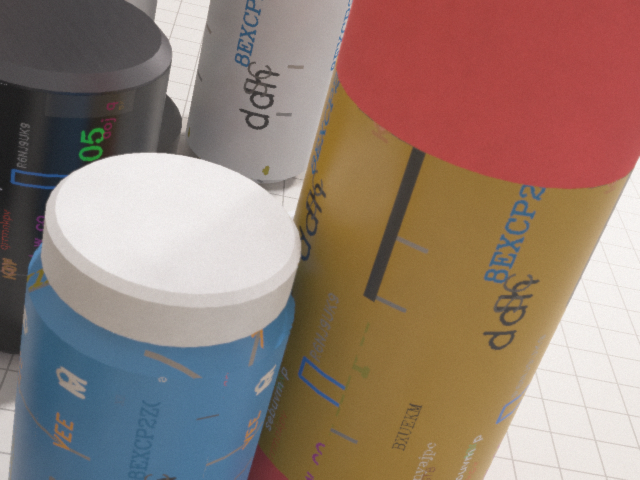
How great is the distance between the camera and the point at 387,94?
0.713 ft

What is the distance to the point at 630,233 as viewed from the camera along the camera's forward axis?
1.715 ft

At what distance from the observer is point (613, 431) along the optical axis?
391 millimetres

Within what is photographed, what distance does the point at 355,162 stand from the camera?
0.754ft

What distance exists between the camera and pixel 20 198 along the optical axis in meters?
0.308

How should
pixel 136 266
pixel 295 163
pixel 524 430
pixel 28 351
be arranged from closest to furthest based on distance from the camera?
pixel 136 266
pixel 28 351
pixel 524 430
pixel 295 163

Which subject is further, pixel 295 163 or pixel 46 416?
pixel 295 163

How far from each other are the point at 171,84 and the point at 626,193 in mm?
255

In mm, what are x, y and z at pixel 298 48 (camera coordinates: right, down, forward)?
(-9, -82, 431)

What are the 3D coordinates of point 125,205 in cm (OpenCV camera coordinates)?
(-4.4, -0.8, 23.0)

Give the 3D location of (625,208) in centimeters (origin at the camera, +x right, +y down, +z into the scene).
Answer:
(16.4, -1.7, 54.4)

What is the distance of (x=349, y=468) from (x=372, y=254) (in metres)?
0.066

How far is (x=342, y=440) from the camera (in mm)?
263

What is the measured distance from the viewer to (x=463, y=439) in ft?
0.862

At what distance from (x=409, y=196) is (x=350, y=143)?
0.019 m

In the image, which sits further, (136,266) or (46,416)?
(46,416)

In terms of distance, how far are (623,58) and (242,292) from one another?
0.091 meters

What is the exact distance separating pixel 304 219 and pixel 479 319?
51 millimetres

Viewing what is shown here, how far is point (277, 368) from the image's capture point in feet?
0.802

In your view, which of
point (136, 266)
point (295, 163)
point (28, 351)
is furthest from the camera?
point (295, 163)

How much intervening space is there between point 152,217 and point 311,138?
0.816 ft

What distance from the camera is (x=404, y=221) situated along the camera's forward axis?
226 mm

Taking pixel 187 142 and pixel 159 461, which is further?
pixel 187 142
